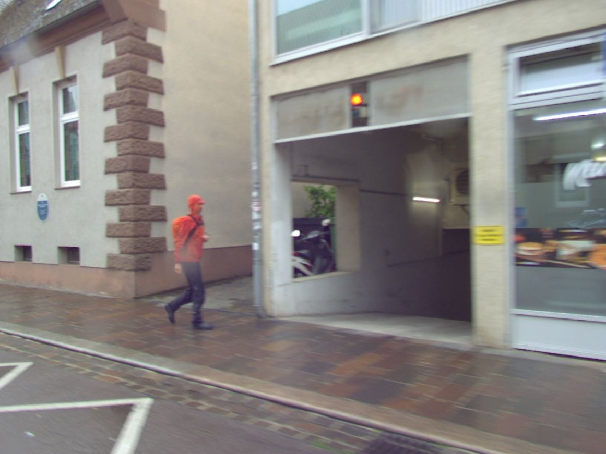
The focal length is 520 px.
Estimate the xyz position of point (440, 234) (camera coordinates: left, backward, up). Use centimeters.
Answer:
(-326, -1311, -19)

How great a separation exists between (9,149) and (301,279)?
8.47 m

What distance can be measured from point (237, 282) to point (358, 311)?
290cm

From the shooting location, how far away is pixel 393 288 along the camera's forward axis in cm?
1093

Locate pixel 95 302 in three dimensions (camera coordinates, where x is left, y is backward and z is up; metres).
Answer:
(3.96, -9.53, -1.41)

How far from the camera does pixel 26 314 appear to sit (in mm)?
11739

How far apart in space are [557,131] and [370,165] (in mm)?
4082

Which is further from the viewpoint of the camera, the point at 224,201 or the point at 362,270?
the point at 224,201

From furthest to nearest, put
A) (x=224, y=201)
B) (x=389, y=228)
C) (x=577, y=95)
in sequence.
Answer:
(x=224, y=201)
(x=389, y=228)
(x=577, y=95)

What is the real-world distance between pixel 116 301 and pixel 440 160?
8250mm

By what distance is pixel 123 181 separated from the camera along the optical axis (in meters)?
9.51

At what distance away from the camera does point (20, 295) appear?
11.8 m

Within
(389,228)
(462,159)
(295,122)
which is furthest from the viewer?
(462,159)

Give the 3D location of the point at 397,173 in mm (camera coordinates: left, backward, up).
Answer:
(-1925, -11132, 1070)

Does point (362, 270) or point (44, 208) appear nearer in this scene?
point (362, 270)

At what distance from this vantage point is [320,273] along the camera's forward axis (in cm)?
903

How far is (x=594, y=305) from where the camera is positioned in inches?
216

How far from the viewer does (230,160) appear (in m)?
11.8

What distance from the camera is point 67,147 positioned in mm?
11145

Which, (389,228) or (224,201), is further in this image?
(224,201)

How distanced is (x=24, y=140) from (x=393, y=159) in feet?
29.1

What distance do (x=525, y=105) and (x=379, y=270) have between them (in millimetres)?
5031

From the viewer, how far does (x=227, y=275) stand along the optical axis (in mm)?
11692
